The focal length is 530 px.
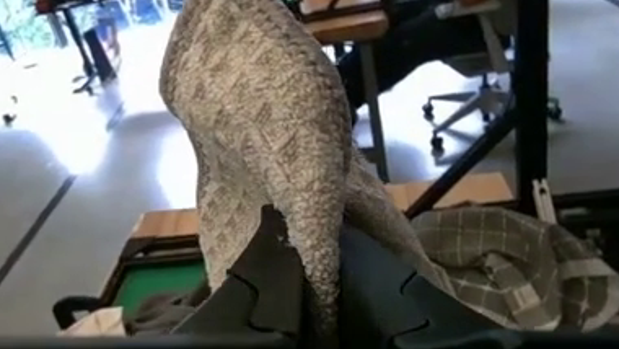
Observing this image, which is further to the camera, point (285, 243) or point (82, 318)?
point (82, 318)

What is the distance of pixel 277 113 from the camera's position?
0.099 meters

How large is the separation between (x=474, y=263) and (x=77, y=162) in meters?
3.255

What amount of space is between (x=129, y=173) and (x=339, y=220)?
11.063 ft

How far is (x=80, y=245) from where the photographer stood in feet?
8.855

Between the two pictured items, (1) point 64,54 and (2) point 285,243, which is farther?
(1) point 64,54

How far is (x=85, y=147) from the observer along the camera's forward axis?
3700 millimetres

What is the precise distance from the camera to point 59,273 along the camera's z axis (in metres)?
2.526

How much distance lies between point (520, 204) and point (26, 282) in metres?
2.415

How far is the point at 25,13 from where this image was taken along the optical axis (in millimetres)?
4185

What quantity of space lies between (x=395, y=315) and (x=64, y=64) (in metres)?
5.052

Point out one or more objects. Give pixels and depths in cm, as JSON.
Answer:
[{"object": "grey towel", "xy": [256, 111], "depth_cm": 10.2}]

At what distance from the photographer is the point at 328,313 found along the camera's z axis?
8.1cm

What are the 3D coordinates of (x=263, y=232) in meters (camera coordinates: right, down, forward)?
(-0.008, 0.010, 0.091)

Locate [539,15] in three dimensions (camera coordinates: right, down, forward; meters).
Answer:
(0.300, -0.210, 0.714)

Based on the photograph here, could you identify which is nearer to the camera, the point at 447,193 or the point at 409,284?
the point at 409,284

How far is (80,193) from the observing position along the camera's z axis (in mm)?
3162

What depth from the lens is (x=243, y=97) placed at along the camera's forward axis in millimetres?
104
